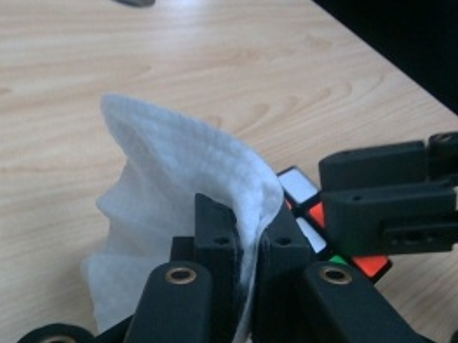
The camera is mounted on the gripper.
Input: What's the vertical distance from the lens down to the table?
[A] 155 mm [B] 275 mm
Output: A
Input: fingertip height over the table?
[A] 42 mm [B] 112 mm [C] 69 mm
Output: C
